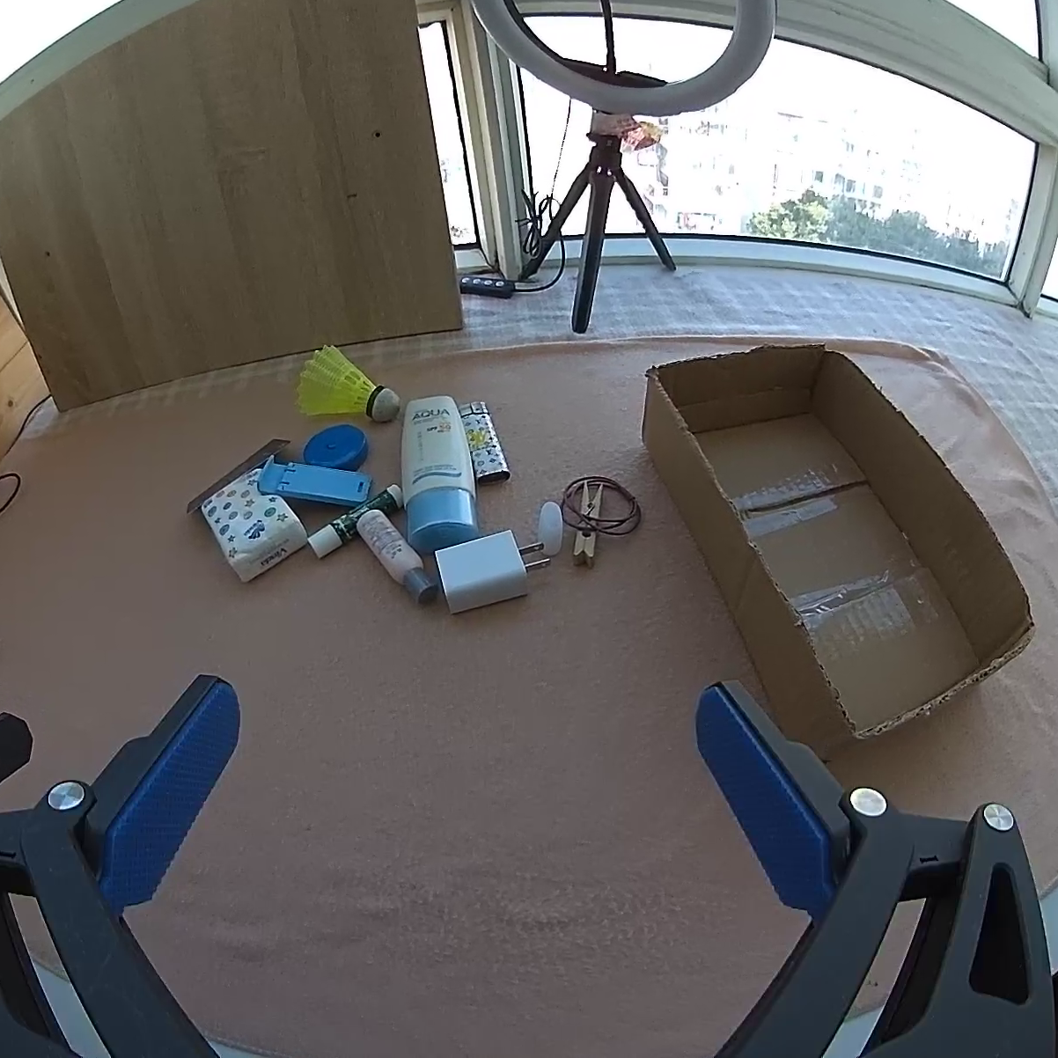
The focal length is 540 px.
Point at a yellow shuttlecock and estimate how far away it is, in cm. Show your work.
Pixel: (335, 382)
Edges: (298, 380), (384, 386)
Size in pixels = √((384 - 298)² + (386 - 380)²) = 86 px
True size ≈ 7.2 cm
Depth = focal length · true size / size in pixels = 540 · 7.2 / 86 = 45.2 cm
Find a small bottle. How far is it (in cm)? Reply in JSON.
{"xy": [393, 554], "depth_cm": 32.8}
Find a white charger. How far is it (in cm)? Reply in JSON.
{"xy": [486, 570], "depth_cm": 30.4}
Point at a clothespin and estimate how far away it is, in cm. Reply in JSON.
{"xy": [585, 537], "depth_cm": 33.2}
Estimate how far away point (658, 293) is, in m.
0.52
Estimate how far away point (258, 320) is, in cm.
49.5
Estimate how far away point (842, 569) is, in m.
0.28
